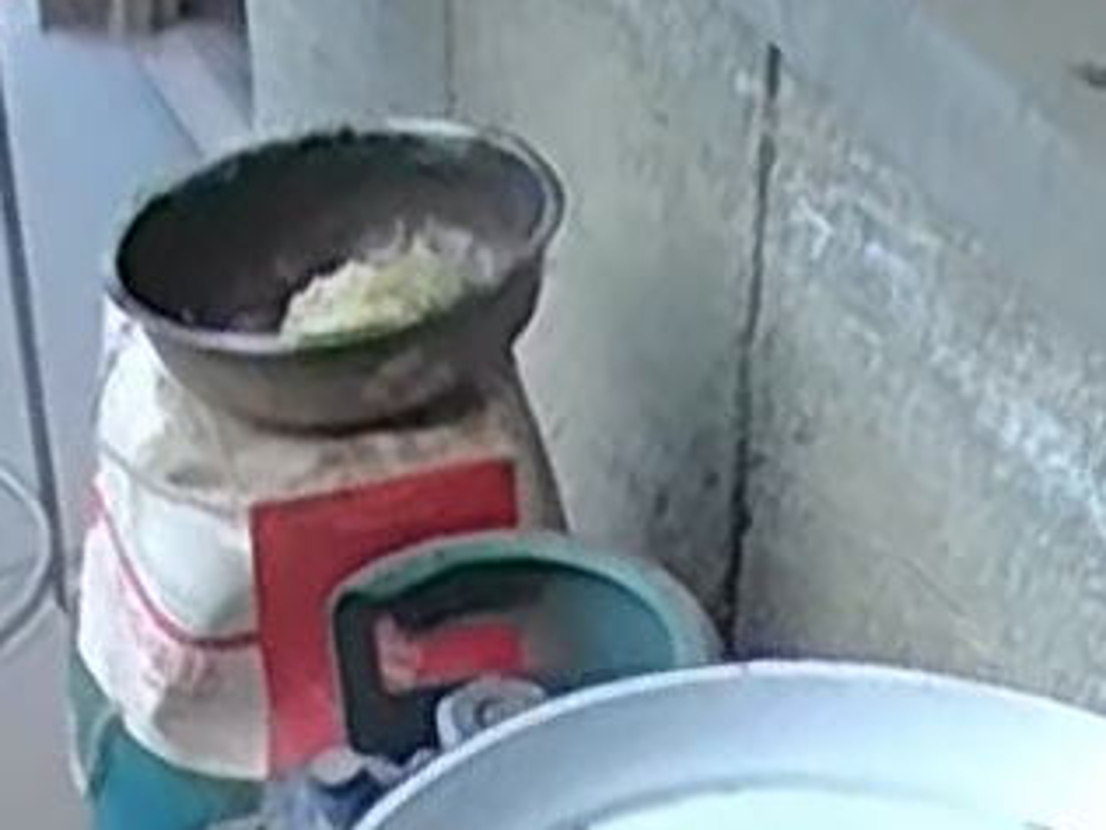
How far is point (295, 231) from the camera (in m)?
1.345
